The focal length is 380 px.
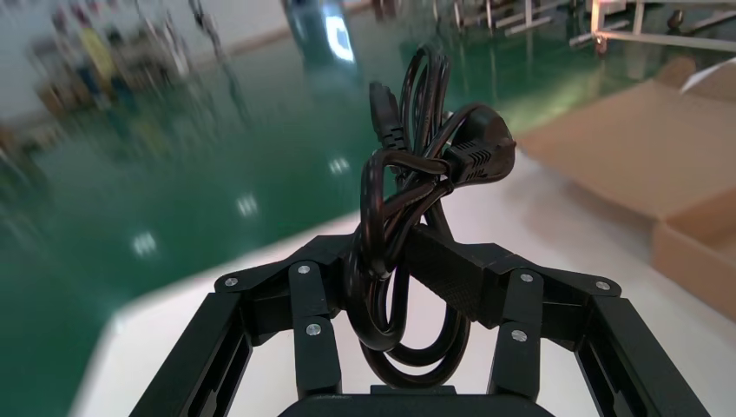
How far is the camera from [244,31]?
4.98 meters

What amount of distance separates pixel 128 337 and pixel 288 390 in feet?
0.80

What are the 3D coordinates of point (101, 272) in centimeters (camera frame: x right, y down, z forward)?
(-157.7, 35.0, 221.0)

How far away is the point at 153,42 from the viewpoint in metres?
4.74

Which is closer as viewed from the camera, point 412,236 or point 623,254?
point 412,236

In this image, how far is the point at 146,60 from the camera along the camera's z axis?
15.722 feet

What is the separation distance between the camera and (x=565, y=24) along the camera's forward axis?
10.859 feet

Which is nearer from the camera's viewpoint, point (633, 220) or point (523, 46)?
point (633, 220)

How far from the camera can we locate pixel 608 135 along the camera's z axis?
1.484 ft

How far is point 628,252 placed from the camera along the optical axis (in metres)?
0.38

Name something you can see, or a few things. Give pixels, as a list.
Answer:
- cable [417, 156]

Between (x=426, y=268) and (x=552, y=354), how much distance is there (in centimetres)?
24.0

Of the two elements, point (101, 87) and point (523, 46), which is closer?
point (523, 46)

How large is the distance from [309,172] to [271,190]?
0.28m

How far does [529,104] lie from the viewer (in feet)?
7.76

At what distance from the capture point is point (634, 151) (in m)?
0.41

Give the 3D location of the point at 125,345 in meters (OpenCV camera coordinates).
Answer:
(-0.296, 0.160, 0.454)

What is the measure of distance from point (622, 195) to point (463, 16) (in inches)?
168.69
